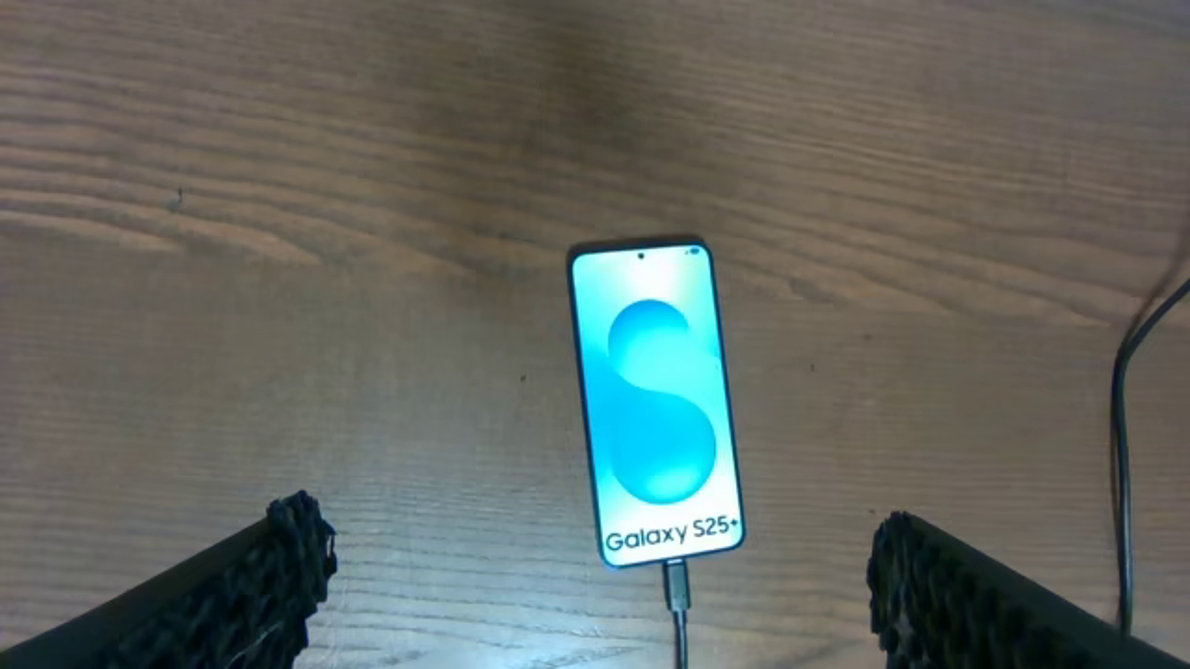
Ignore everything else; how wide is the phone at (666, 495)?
About 0.074 m

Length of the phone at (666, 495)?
About 0.160 m

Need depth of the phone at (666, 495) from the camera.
About 0.301 m

